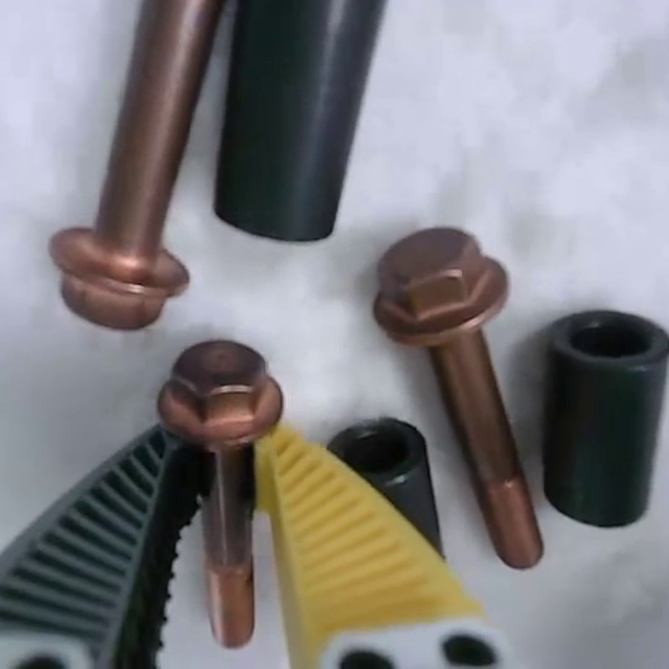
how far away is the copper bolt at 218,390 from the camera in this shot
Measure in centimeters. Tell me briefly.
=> Its depth is about 10.2 cm.
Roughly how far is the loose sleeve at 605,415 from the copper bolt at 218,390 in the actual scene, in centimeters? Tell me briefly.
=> Straight line: 6.4 cm.
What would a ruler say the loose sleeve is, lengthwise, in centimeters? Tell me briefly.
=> About 3.9 cm, I think.
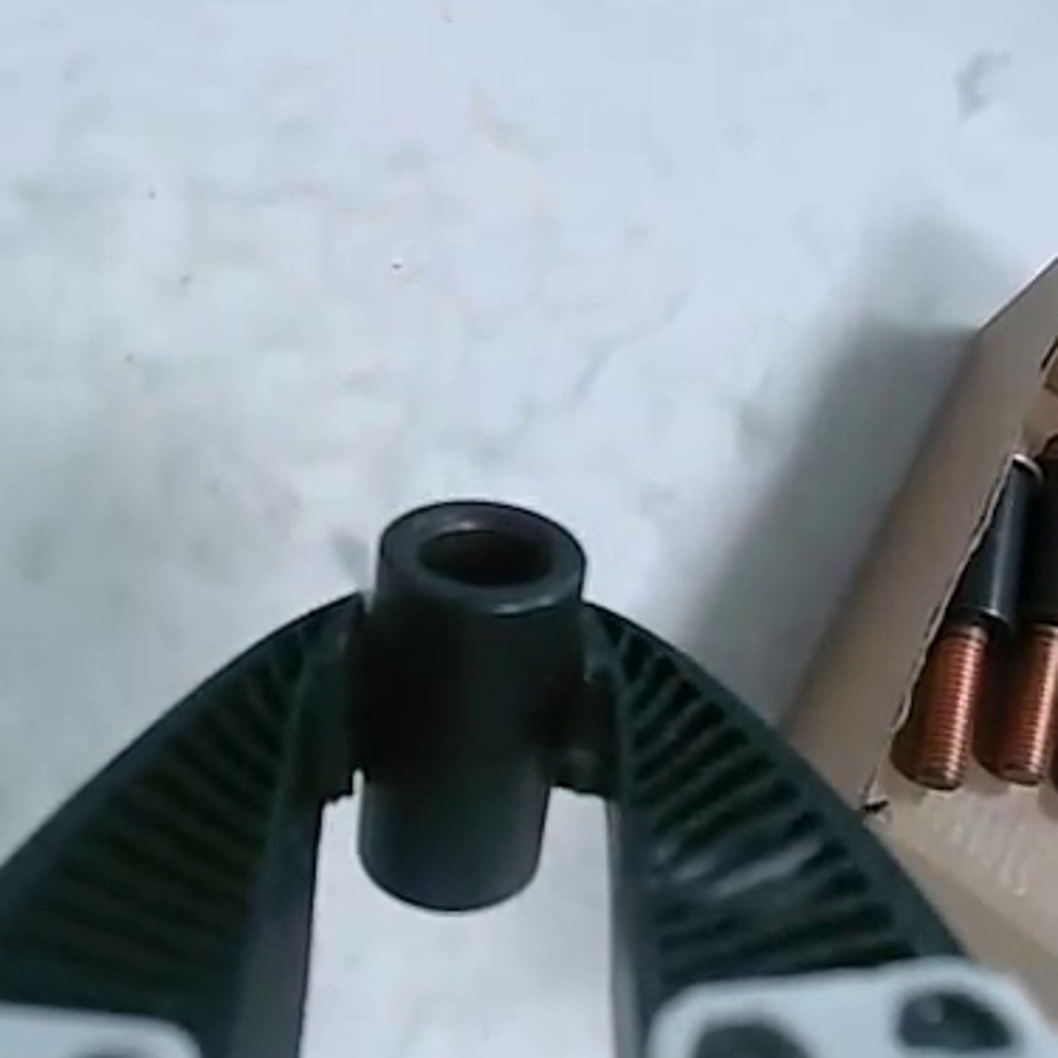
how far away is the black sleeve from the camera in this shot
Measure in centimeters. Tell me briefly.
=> Its depth is about 11.9 cm.
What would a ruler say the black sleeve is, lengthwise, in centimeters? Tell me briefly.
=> About 4.1 cm, I think.
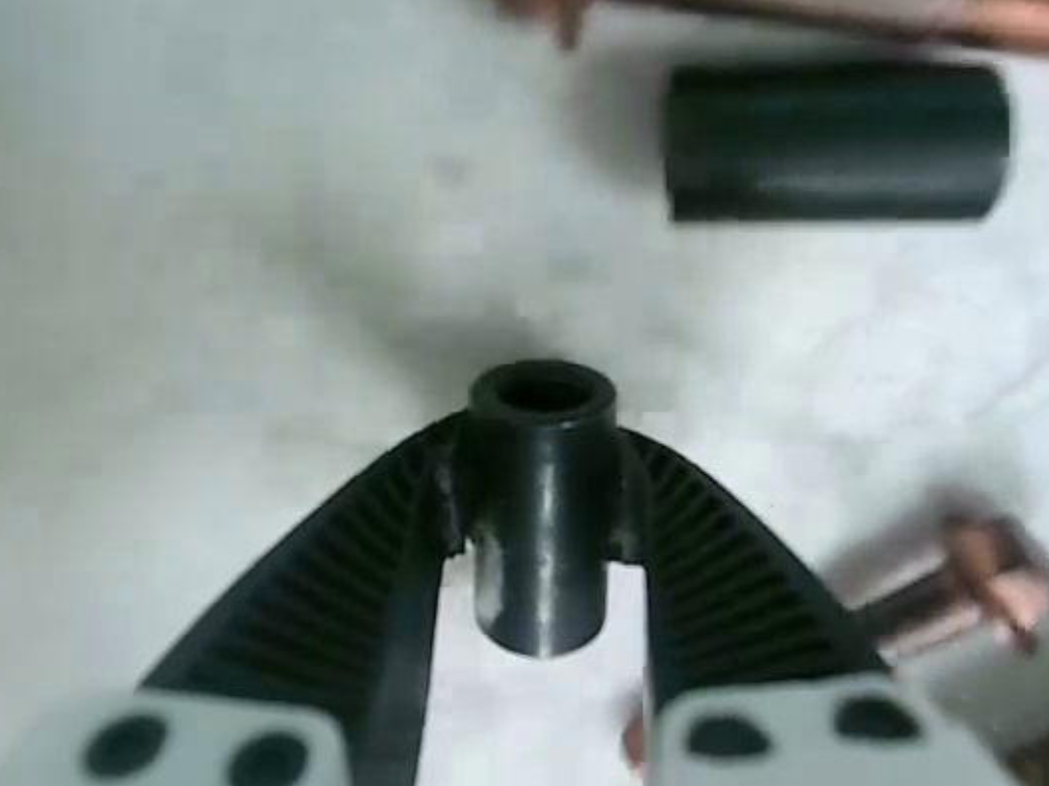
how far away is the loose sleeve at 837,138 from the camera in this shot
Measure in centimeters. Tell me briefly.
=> Its depth is about 9.4 cm.
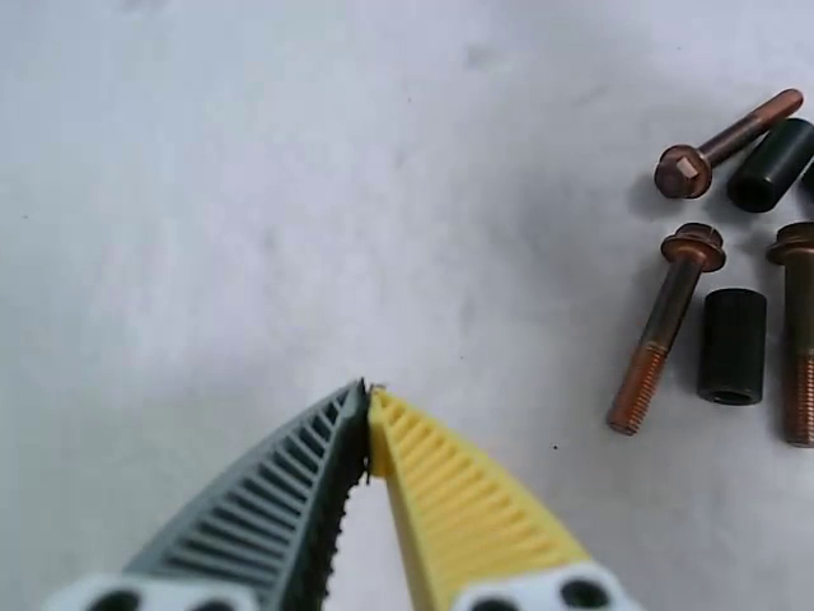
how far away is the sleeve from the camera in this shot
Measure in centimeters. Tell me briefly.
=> Its depth is about 17.9 cm.
